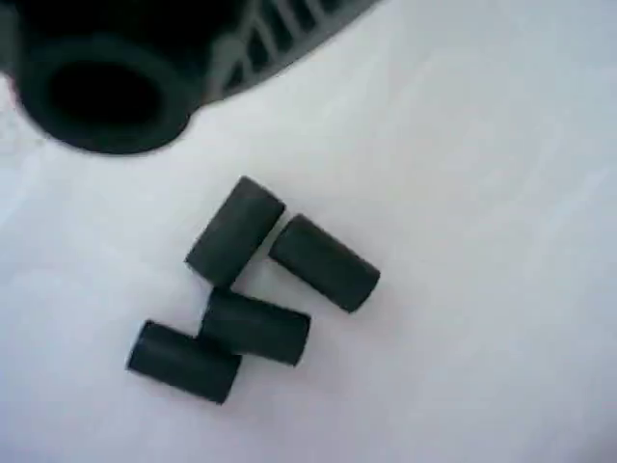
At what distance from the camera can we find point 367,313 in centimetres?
32.4

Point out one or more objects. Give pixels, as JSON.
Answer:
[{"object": "held sleeve", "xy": [101, 96]}]

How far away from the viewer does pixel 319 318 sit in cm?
31.9
